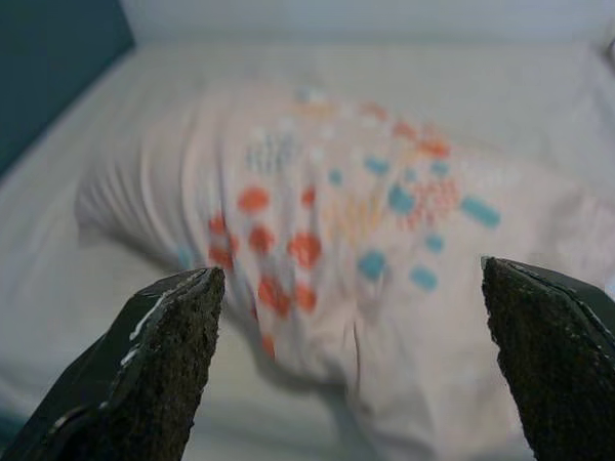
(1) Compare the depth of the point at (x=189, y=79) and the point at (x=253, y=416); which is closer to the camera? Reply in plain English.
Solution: It's the point at (x=253, y=416).
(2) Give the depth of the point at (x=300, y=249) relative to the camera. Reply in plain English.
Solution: Roughly 0.388 meters.
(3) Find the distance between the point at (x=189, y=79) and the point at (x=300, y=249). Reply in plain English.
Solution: Looks like 0.717 meters.
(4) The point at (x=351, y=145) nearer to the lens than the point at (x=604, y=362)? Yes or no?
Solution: No
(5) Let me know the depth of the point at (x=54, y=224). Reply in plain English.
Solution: It's about 0.653 meters away.
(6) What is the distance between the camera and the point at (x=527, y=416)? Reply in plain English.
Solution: About 0.083 meters.
